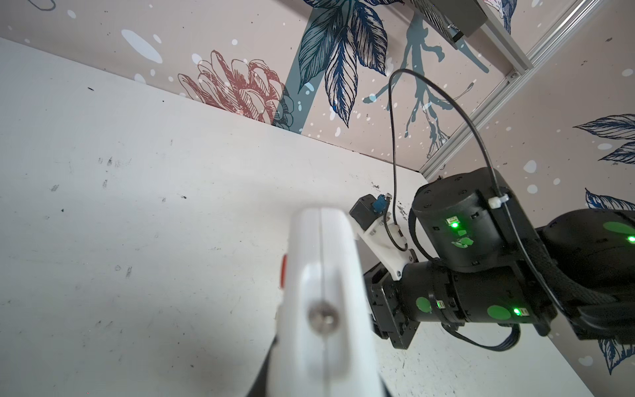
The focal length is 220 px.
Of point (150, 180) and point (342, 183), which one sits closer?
point (150, 180)

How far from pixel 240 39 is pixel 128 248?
41.8 centimetres

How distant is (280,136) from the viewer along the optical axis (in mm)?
544

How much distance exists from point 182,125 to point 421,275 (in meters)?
0.435

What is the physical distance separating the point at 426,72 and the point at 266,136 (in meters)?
0.485

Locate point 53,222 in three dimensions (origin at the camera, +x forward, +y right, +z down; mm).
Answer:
(221, -260, 27)

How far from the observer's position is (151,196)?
0.288m

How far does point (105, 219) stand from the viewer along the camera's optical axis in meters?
0.244

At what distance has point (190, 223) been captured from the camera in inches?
11.38

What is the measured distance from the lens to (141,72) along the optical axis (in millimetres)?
443

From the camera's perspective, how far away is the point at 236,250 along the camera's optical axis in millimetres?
294

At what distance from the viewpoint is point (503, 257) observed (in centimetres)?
16.8

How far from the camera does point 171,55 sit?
0.440m

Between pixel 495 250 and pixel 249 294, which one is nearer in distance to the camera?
pixel 495 250

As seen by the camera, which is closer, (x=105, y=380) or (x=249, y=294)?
(x=105, y=380)

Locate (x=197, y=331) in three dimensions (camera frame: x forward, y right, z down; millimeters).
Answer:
(220, -117, 127)

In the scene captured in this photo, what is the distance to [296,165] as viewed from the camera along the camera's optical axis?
1.619 ft

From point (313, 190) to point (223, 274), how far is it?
0.245m

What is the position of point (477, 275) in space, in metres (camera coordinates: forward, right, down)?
(0.189, 0.137, 0.064)

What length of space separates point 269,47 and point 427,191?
45.2 centimetres

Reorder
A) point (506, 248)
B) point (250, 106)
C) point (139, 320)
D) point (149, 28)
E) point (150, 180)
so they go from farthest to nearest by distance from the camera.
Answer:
point (250, 106)
point (149, 28)
point (150, 180)
point (139, 320)
point (506, 248)

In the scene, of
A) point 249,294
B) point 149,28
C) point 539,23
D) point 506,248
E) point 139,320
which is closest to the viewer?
point 506,248

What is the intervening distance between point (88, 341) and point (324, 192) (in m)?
0.380
